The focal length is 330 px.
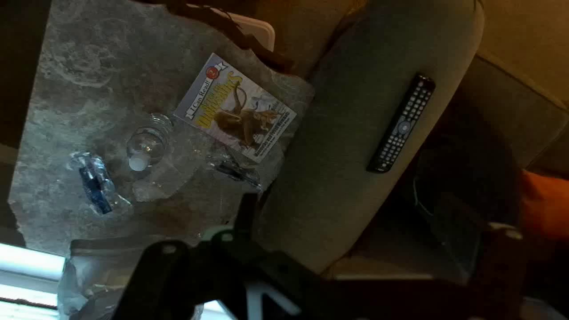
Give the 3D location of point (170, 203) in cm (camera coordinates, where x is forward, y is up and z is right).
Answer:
(80.9, -10.2, -28.8)

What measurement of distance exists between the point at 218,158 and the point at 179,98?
6.29 inches

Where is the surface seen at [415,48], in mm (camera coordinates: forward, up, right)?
(598, 209, 236)

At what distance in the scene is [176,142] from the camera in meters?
0.727

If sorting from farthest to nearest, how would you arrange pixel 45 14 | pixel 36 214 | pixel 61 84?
pixel 45 14
pixel 36 214
pixel 61 84

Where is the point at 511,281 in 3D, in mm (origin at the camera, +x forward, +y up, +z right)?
(86, -31, 59)

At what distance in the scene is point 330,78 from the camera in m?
0.717

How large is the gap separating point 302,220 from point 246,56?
38.3cm

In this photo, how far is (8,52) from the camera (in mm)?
1074

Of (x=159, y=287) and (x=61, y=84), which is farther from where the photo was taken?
(x=61, y=84)

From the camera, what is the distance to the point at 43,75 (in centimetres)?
64.2

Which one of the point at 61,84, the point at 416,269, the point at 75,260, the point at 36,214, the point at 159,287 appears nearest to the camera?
the point at 159,287

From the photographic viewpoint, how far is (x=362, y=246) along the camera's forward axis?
0.862 m

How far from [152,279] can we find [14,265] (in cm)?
102.7

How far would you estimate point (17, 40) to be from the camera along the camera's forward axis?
3.481 feet

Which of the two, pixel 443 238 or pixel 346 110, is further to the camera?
pixel 346 110

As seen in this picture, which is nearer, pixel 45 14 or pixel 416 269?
pixel 416 269

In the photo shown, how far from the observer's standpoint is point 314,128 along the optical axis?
0.735 m

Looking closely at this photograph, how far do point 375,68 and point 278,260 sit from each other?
23.76 inches

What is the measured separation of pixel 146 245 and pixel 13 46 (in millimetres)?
932

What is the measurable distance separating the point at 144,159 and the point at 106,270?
255 millimetres

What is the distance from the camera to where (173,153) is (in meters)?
0.725

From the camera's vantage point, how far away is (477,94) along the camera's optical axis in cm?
80.2
